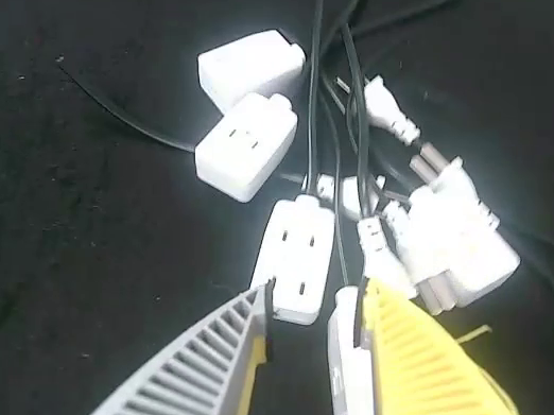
If a bug swapped left and right in a detector, which object would it wrongly call the right one, the white adapter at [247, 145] or the plug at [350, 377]?
[A] the white adapter
[B] the plug
A
In the camera image, which way does the gripper travel when it goes straight from the plug over to the white adapter: right or left?
[A] left
[B] right
A
Rotate this image 180 degrees: would the plug then appear higher than the white adapter?
[A] yes
[B] no
A
